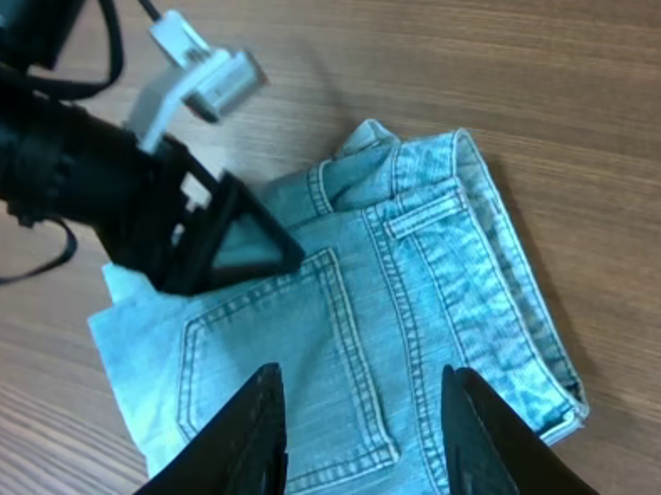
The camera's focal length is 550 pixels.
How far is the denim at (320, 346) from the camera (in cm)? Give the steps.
Actual span ≈ 27.5 cm
Endpoints: (131, 436), (522, 252)
Span in pixels = √((522 − 131)² + (436 − 252)²) = 432 px
Distance = focal length × actual span / span in pixels = 550 × 27.5 / 432 = 35.0 cm
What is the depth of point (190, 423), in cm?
34.0
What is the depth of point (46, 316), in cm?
42.3
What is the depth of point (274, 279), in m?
0.344
